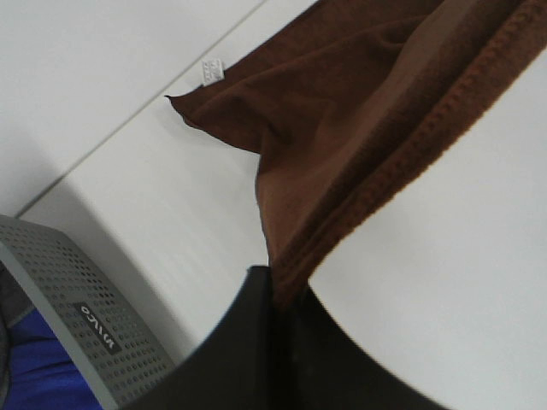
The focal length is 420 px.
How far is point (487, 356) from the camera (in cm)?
40.4
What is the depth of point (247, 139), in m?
0.481
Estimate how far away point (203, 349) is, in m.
0.077
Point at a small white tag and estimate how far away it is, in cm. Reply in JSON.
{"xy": [211, 70], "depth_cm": 51.0}
